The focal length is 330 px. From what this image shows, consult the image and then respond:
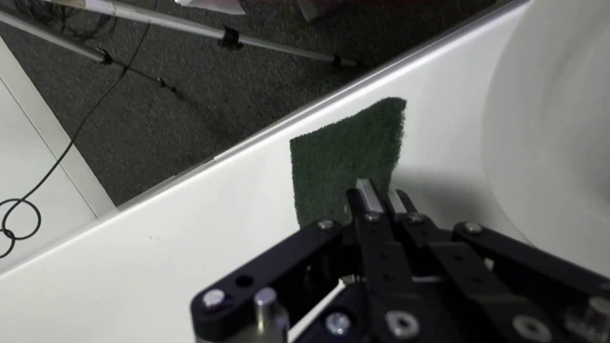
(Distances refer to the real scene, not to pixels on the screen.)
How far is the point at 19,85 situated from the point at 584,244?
6.969 feet

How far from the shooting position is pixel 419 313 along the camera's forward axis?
0.239 feet

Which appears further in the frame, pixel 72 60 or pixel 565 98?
pixel 72 60

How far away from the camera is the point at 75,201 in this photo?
1.558 meters

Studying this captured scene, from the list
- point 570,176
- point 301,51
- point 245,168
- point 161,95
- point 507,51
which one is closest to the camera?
point 507,51

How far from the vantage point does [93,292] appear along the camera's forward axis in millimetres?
461

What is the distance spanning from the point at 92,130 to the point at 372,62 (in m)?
1.374

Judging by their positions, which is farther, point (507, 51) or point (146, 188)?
point (146, 188)

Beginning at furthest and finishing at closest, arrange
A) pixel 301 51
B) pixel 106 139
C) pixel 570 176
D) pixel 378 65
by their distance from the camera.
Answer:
pixel 106 139 → pixel 378 65 → pixel 301 51 → pixel 570 176

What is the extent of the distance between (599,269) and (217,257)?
1.075 feet

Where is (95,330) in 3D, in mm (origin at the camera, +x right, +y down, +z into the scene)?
(-310, 241, 494)

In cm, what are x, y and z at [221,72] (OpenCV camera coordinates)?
(-30.3, -38.2, 126.7)

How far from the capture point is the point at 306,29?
1.105 metres

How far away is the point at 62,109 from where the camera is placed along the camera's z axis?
1626mm

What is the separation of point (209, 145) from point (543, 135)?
51.66 inches

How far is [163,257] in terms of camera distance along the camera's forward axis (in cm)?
38.9

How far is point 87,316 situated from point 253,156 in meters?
0.401

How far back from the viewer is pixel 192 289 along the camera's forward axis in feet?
1.288

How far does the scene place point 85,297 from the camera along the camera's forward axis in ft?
1.550

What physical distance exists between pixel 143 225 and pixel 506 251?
0.372 metres

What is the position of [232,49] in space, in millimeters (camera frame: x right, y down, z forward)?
(-149, -270, 723)

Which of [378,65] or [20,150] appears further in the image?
[20,150]

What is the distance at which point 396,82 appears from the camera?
0.243 metres
